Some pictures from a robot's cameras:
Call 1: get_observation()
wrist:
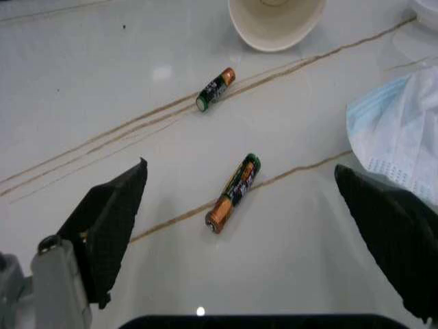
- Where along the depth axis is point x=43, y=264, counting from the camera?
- ~6.5 centimeters
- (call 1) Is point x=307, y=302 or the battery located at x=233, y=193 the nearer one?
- Point x=307, y=302
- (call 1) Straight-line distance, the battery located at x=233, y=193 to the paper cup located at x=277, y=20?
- ~16.7 centimeters
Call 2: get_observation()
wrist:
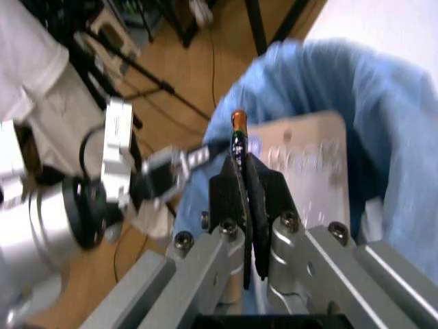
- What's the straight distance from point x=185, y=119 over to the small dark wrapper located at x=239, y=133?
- ~153.3 centimeters
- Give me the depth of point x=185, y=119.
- ~164.7 centimeters
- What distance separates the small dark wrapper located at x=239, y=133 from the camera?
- ~15.3 centimeters
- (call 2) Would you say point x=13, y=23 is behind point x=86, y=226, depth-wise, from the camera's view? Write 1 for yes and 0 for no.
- 1
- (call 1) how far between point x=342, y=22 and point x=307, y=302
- ~25.9 centimeters
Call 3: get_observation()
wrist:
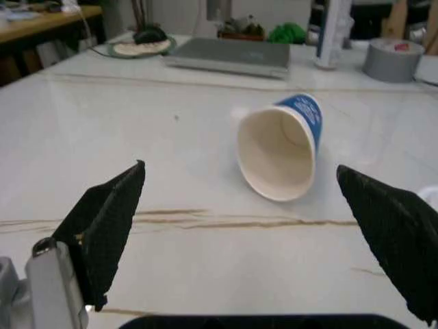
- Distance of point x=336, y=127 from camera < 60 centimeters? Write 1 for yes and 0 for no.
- 1
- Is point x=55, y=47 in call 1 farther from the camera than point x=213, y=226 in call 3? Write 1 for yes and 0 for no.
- 1
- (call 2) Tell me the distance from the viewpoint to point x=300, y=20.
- ~155.0 centimeters
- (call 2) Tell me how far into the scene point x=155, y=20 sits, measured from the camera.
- ~238.2 centimeters
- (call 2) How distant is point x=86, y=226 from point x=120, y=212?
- ~3.7 centimeters
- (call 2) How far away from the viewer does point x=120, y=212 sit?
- ~25.9 centimeters
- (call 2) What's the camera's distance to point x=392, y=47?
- ~31.6 centimeters
